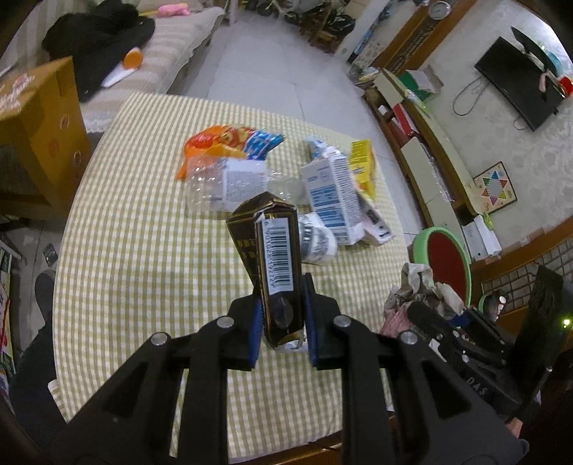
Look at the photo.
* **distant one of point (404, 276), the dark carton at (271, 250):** point (404, 276)
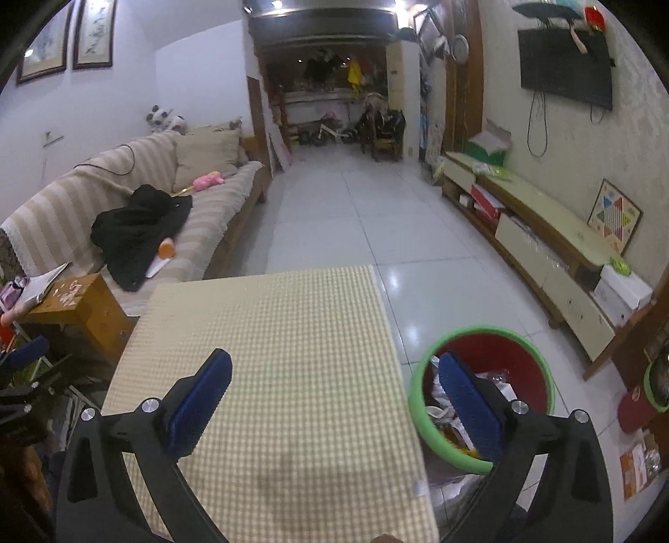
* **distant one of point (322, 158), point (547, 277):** point (322, 158)
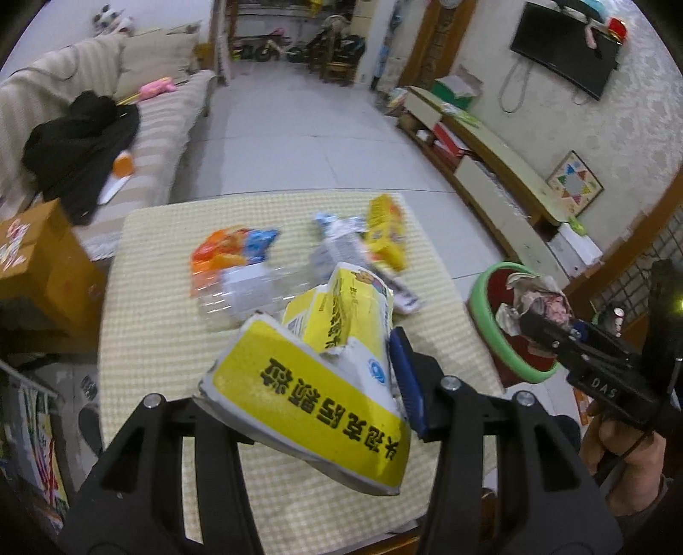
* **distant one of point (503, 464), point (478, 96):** point (478, 96)
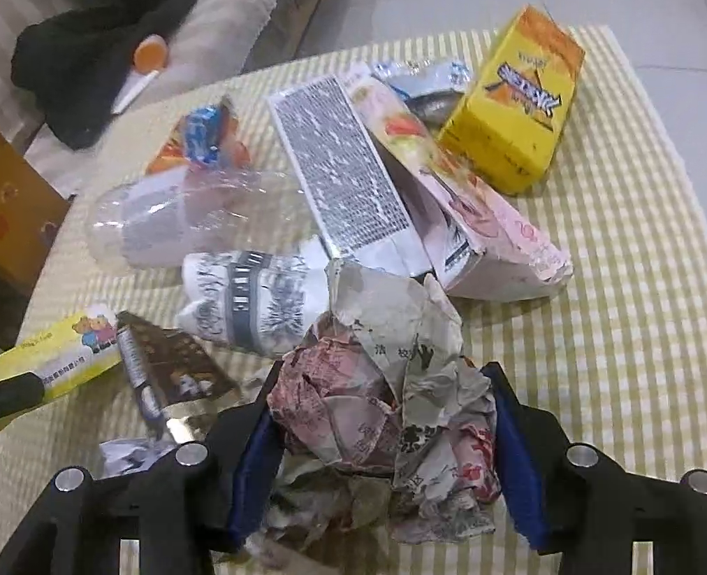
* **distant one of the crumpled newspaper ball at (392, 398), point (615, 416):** point (615, 416)
